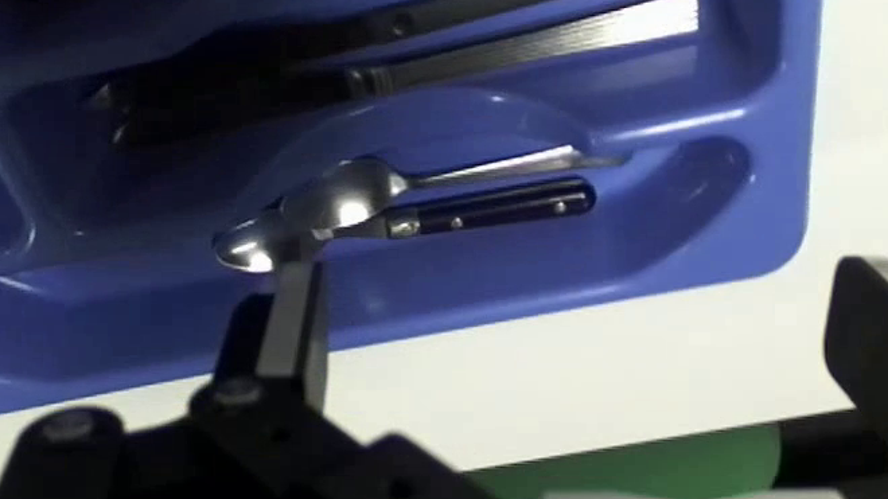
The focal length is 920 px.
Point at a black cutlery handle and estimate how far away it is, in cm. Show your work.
Pixel: (549, 201)
Edges: (386, 228), (594, 193)
Apparent size = √((594 − 386)² + (228 − 193)²) = 211 px
Physical size ≈ 8.1 cm
Depth = focal length × physical size / apparent size = 920 × 8.1 / 211 = 35.3 cm
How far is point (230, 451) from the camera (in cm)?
10.4
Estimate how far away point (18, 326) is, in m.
0.36
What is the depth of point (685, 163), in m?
0.34
